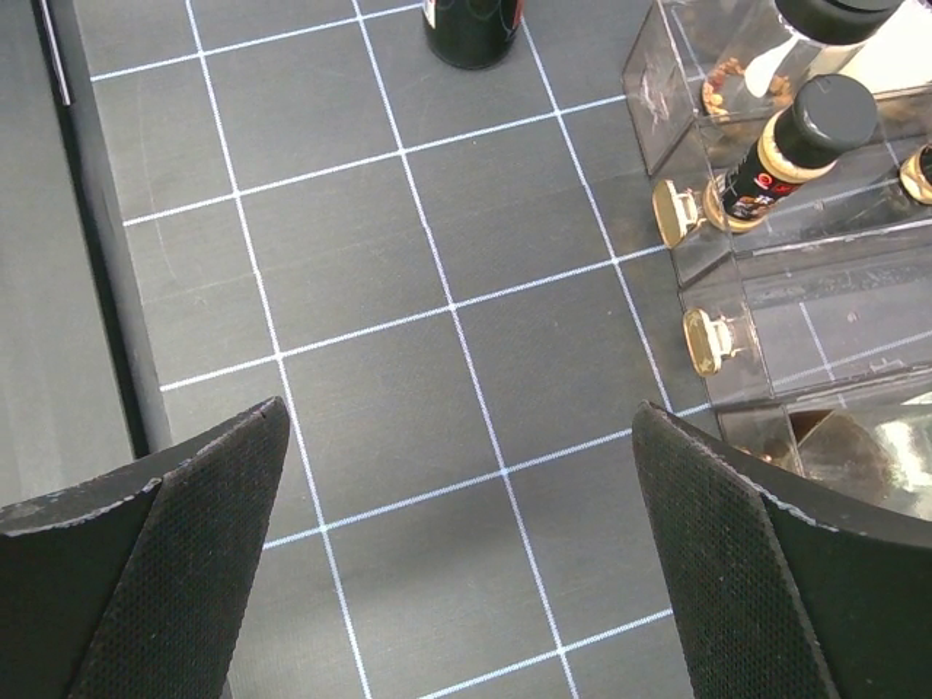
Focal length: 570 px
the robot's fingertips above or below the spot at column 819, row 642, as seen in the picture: above
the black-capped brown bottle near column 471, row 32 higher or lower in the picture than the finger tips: higher
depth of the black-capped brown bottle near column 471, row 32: 35 cm
